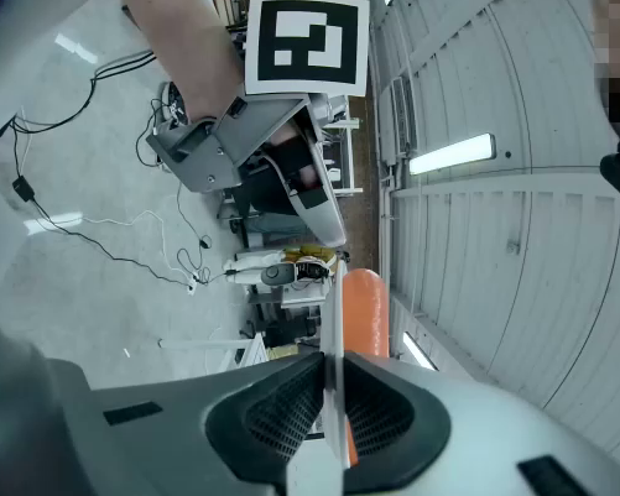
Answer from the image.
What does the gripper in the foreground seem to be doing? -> It seems to be gripping a thin white object and holding it up.
Which one is closer up, the spot at pixel x=355, y=135 or the spot at pixel x=215, y=234? -> spot at pixel x=215, y=234
Depth check: which is nearer the camera, the spot located at x=365, y=312 or the spot at pixel x=202, y=345? -> spot located at x=365, y=312
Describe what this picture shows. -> A sideways wide-angle view of a workshop-like room shows a gripper closed on a thin white object beside a rounded orange item, with a second gripper device bearing a black-and-white marker, cables on the floor and a white ceiling with lights.
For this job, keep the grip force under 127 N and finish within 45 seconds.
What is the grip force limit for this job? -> The grip force must stay under 127 N.
camera to the spot at pixel x=274, y=234 distance pls
(in m) Leave out the unit. -> 2.97
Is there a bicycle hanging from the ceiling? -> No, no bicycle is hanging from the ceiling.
